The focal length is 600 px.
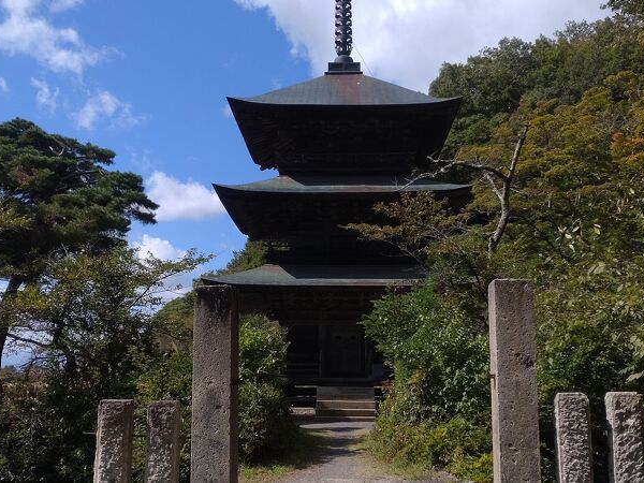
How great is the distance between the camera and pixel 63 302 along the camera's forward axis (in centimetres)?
891

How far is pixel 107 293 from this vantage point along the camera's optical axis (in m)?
9.25

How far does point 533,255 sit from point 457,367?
5714 mm

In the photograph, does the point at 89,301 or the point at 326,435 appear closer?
the point at 89,301

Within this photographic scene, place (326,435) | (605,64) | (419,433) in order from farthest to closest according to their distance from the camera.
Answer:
(605,64), (326,435), (419,433)

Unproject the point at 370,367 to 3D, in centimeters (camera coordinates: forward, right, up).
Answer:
(1448, 117, -302)

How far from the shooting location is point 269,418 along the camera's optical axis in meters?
9.13

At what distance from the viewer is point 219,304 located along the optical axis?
18.1 ft

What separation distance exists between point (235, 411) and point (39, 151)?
63.5 ft

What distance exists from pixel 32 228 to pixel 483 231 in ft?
45.7

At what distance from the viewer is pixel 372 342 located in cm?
1459

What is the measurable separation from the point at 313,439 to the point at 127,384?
3.46m

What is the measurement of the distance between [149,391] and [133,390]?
54 centimetres

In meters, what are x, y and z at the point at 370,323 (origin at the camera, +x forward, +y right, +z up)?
(10.17, 0.82, -1.38)

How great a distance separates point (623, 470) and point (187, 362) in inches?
243

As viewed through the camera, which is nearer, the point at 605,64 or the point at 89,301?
the point at 89,301

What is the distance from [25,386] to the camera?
9.41 meters

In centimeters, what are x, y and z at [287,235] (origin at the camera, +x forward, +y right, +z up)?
(1535, -89, 15)

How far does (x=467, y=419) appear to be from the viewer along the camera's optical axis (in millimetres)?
8167

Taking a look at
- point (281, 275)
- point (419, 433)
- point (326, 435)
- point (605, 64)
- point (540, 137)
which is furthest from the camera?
point (605, 64)

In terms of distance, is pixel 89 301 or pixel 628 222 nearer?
pixel 89 301

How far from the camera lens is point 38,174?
1970 centimetres

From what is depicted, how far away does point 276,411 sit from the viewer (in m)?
9.36
